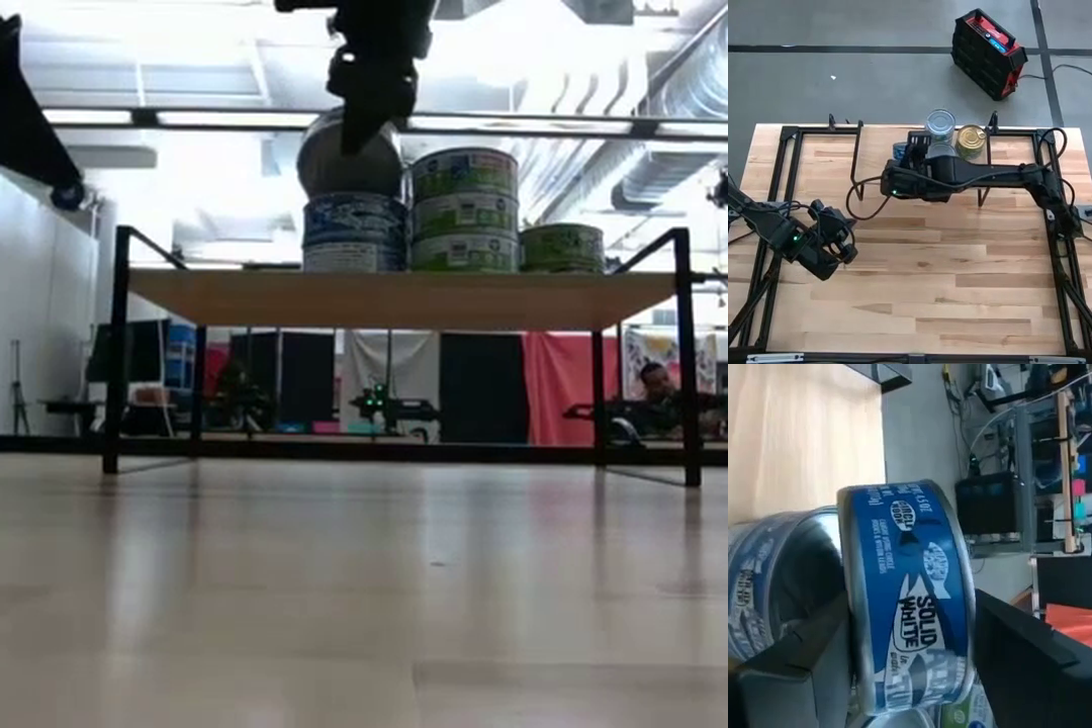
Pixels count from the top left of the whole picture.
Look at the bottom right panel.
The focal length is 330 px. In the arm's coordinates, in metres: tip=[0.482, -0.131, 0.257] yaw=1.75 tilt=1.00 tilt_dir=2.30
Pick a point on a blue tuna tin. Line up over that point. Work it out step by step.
Blue tuna tin: pixel (904, 586)
Spot straight below the gripper: (729, 592)
Error right in the image ≈ -0.021 m, ignoring height (the point only appears right of the landing spot because of the viewpoint)
Error up in the image ≈ 0.006 m
Image right, in the arm's axes = (cos(yaw), sin(yaw)) = (cos(1.75), sin(1.75)) = (-0.178, 0.984)
Image up, in the arm's axes = (-sin(yaw), cos(yaw)) = (-0.984, -0.178)
Move = error right * image right + error up * image up = -0.021 * (-0.178, 0.984) + 0.006 * (-0.984, -0.178) = (-0.002, -0.022) m
New position = tip + move = (0.482, -0.131) + (-0.002, -0.022) = (0.480, -0.153) m
Length of the move = sqrt((-0.002)^2 + (-0.022)^2) = 0.022 m
Lined up to begin with (within 0.02 m)? 0.022 >= 0.02, so no
